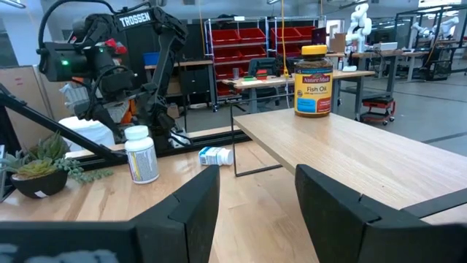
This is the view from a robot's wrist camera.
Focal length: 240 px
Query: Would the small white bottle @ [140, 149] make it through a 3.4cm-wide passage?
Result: no
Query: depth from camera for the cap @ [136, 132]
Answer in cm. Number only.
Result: 52.7
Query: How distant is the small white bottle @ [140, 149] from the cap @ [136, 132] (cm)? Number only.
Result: 3.9
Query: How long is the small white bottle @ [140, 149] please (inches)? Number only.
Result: 5.3
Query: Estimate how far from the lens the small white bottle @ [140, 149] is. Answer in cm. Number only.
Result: 53.2
